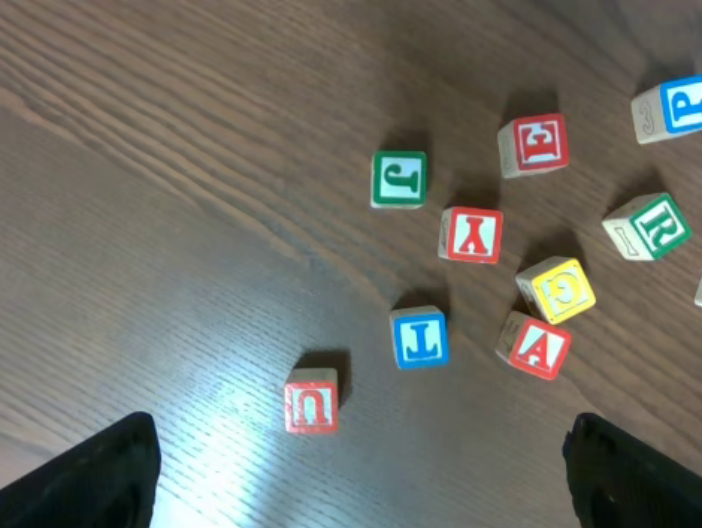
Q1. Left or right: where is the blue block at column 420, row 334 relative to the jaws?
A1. Right.

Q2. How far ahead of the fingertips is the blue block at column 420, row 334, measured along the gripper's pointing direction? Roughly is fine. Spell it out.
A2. Seven inches.

